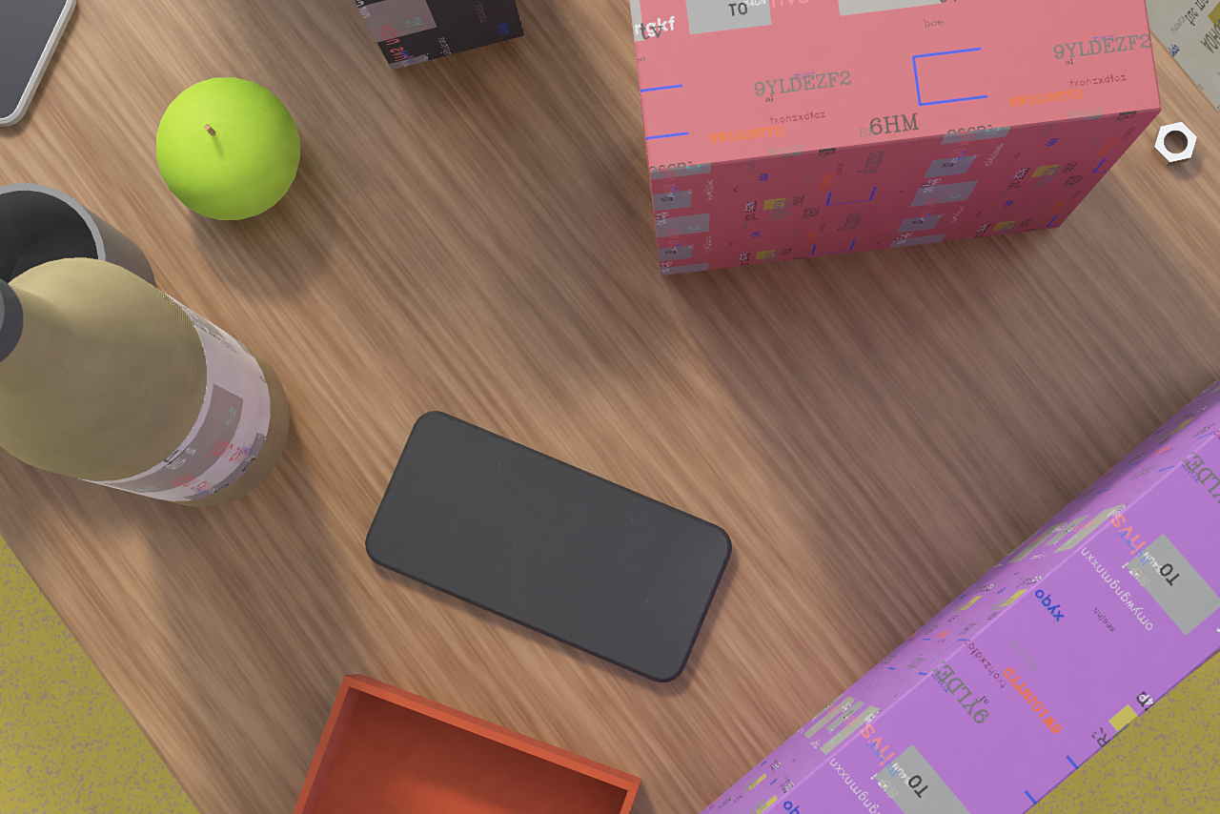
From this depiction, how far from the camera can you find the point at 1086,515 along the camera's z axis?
75.8 cm

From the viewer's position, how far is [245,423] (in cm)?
80.7

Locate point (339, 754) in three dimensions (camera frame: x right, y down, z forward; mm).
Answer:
(-116, 149, 868)

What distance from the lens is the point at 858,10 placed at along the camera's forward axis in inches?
27.29

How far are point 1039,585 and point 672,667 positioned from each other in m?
0.230

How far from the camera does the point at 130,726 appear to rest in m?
1.715

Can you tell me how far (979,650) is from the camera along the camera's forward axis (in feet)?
2.192

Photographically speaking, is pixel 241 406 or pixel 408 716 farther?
pixel 408 716

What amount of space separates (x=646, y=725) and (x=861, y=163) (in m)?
0.280

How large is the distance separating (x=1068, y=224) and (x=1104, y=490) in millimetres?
143

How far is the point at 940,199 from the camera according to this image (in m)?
0.793

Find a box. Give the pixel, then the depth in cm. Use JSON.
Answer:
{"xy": [880, 120], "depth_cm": 68.8}

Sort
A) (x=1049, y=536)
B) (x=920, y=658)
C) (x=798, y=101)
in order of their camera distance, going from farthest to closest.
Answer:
(x=1049, y=536)
(x=920, y=658)
(x=798, y=101)

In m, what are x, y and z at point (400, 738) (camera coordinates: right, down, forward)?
(-0.090, 0.142, 0.868)

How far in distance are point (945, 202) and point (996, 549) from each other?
0.162 meters

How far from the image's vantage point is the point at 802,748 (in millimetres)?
770

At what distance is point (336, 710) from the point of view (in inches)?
32.83

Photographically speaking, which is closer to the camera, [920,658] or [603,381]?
[920,658]
